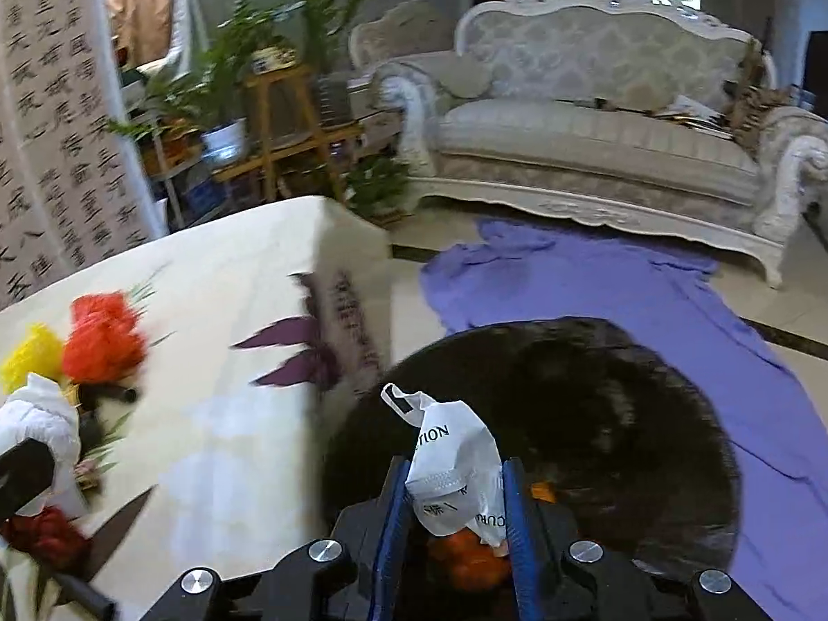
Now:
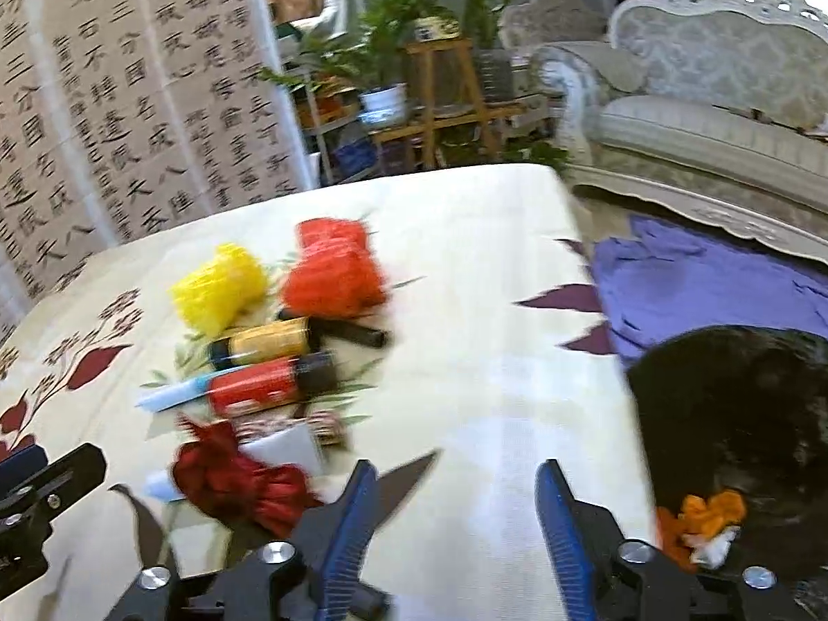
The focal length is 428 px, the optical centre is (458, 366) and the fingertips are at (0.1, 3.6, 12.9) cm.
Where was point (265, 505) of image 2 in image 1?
[41, 540]
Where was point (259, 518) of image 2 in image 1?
[39, 550]
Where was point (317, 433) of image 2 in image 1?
[77, 481]
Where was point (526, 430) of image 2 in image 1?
[212, 464]
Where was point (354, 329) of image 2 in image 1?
[115, 389]
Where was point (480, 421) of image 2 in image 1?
[184, 459]
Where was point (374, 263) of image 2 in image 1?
[133, 327]
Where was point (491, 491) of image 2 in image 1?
[184, 517]
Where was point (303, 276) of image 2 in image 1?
[72, 350]
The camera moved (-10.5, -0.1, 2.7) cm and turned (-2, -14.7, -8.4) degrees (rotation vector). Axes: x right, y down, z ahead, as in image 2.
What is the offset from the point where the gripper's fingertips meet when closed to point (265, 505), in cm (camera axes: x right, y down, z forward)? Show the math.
Match in image 1: (41, 540)
Lens distortion: too large to triangulate
Depth ~ 14.7 cm
Right of the camera ~ -7.5 cm
Down from the camera ~ 5.4 cm
From the fingertips = (right, down, depth) - fingertips = (-7.5, 5.4, 14.7) - (0.1, 3.6, 12.9) = (-7.6, 1.8, 1.8) cm
Between the fingers? no
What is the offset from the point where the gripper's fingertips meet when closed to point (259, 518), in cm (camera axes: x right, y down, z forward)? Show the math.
Match in image 1: (39, 550)
Lens distortion: too large to triangulate
Depth ~ 14.6 cm
Right of the camera ~ -7.8 cm
Down from the camera ~ 5.9 cm
From the fingertips = (right, down, depth) - fingertips = (-7.8, 5.9, 14.6) - (0.1, 3.6, 12.9) = (-7.9, 2.3, 1.7) cm
Between the fingers? no
